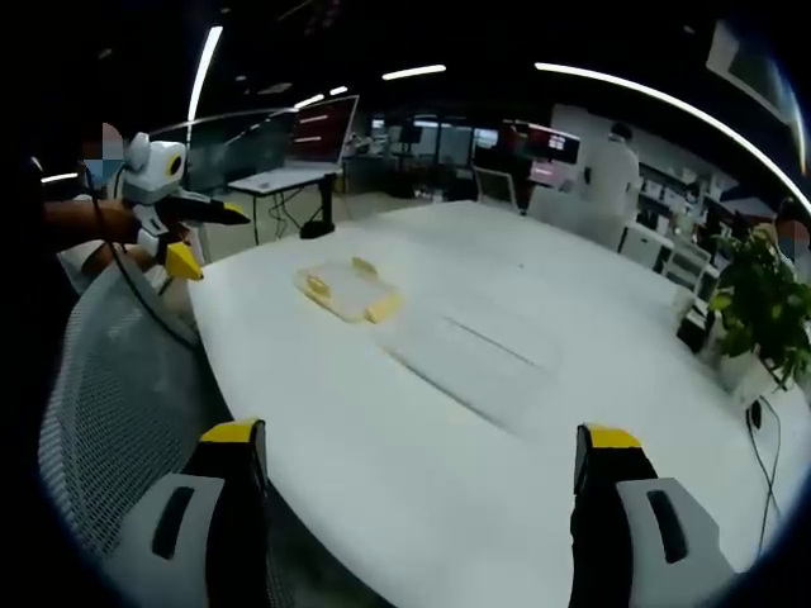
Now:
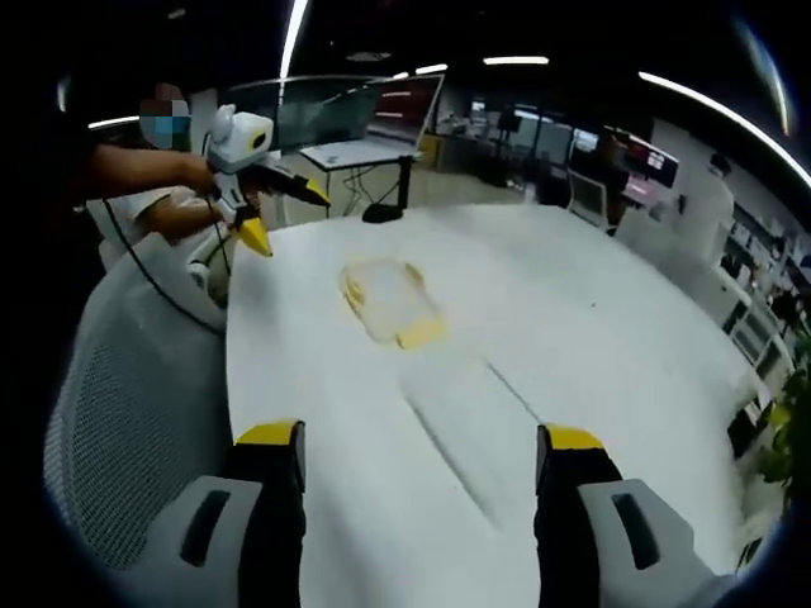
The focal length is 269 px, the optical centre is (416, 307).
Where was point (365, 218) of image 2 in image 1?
[302, 235]
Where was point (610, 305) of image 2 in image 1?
[537, 264]
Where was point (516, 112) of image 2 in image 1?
[416, 123]
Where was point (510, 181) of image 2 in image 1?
[417, 191]
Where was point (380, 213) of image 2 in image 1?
[315, 229]
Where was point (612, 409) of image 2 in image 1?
[566, 333]
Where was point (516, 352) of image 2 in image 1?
[469, 307]
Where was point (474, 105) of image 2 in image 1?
[374, 123]
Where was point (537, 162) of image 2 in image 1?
[441, 167]
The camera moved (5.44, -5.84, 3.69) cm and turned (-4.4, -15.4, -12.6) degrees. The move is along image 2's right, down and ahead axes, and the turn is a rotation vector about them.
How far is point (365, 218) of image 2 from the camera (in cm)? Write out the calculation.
Same point in image 1: (302, 235)
Lens distortion: too large to triangulate
Estimated depth ≈ 59.6 cm
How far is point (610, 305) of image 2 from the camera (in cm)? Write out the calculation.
Same point in image 1: (537, 264)
Lens distortion: too large to triangulate
Estimated depth ≈ 43.8 cm
